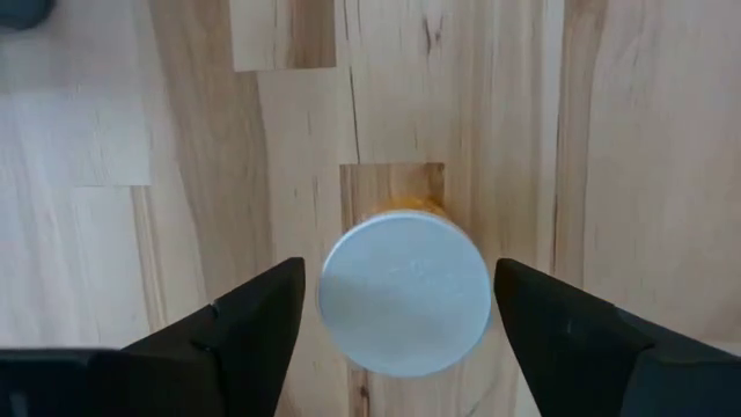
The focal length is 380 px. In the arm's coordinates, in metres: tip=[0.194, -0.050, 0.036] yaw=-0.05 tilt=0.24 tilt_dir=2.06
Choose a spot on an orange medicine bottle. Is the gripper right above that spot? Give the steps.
Orange medicine bottle: at (404, 294)
Going straight down, the gripper lands at: (407, 276)
Offset right in the picture ≈ 0.000 m
Offset up in the picture ≈ -0.002 m
Picture right, in the arm's axes = (cos(yaw), sin(yaw)) = (cos(-0.05), sin(-0.05)) = (0.999, -0.050)
Picture up, in the arm's axes = (-sin(yaw), cos(yaw)) = (0.050, 0.999)
Move = offset right × picture right + offset up × picture up = 0.000 × (0.999, -0.050) + (-0.002) × (0.050, 0.999) = (0.000, -0.002) m
Target = tip + move = (0.194, -0.050) + (0.000, -0.002) = (0.194, -0.052) m
Distance to move = √(0.000² + (-0.002)²) = 0.002 m
Lined up (within 0.02 m)? 0.002 < 0.02, so yes
